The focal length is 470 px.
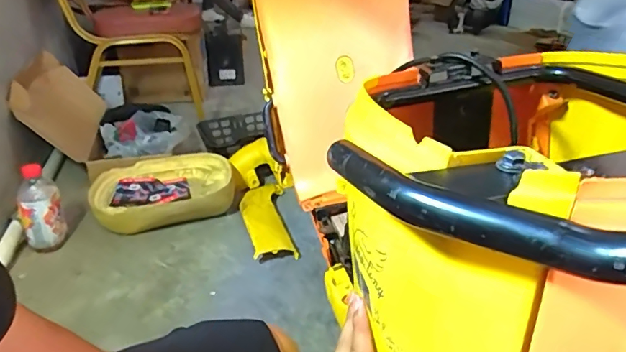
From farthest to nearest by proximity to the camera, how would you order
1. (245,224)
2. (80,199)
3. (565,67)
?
(80,199) > (245,224) > (565,67)

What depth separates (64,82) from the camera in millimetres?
1584

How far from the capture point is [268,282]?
106.6 centimetres

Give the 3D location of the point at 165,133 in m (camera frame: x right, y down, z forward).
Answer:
(-0.496, -0.144, 1.594)

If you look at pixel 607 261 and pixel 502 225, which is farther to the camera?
pixel 502 225

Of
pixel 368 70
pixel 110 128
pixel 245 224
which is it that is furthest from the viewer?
pixel 110 128

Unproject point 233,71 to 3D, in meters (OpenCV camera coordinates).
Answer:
(-0.388, -0.511, 2.310)

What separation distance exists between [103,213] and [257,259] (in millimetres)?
410

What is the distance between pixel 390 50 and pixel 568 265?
30.77 inches

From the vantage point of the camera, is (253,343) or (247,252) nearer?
(253,343)

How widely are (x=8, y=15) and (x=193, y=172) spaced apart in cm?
72.9

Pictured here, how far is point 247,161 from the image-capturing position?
1.413m

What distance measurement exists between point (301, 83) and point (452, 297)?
0.740m

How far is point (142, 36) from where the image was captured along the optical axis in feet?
5.321

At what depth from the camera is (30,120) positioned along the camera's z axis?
130.9 cm

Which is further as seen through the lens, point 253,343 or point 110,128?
point 110,128

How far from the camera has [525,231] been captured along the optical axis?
0.173 m

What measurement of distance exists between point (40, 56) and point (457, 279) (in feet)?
5.492

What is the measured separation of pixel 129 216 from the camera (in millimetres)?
1193

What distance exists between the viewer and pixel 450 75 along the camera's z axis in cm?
45.6

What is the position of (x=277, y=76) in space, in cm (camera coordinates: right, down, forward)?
(-7.0, -19.5, 92.5)

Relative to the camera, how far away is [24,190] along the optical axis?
3.668 ft

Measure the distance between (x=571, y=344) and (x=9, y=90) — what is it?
4.853ft
